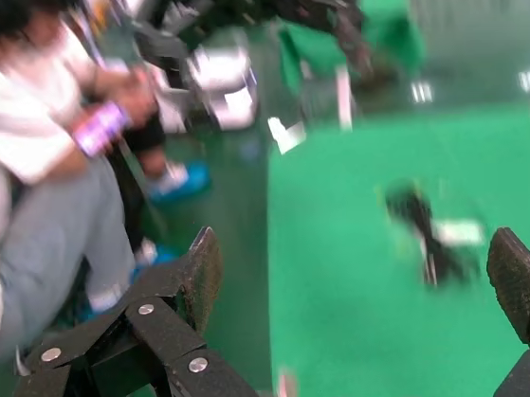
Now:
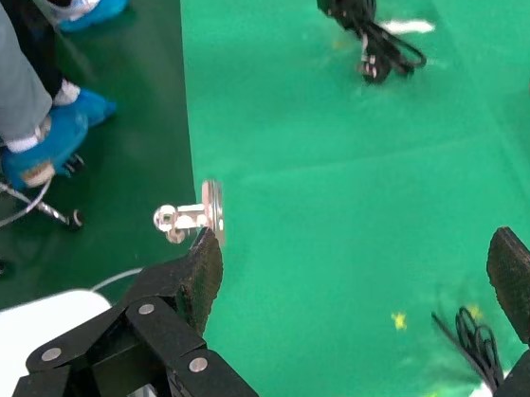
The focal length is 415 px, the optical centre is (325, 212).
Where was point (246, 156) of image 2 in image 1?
[319, 352]
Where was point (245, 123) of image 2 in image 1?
[318, 319]
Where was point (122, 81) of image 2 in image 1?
hidden
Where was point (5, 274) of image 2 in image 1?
out of view
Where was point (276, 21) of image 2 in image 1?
[346, 225]
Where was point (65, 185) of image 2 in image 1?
hidden
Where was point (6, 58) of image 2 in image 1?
[111, 232]
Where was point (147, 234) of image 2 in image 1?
out of view
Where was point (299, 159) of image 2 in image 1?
[366, 358]
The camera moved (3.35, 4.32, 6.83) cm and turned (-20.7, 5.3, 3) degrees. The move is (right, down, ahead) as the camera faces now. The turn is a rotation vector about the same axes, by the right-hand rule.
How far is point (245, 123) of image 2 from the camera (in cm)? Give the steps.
Same point in image 1: (318, 319)
Lens distortion: small
Corrected for the turn = (318, 319) rotated by (20.7, -5.3, -3) degrees = (281, 168)
Parallax in y = 168 - 123 = 45 px
Pixels from centre = 168 - 212 = -44 px
Depth = (focal length * move down - pixels from centre * move ahead) / parallax = (415 * 4.32 - (-44) * 6.83) / 45 = (1792.8 - (-300.52)) / 45 = 2093.32 / 45 = 46.5 cm
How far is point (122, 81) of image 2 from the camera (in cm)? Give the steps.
Same point in image 1: hidden, so can't triangulate
Estimated depth: about 132.1 cm
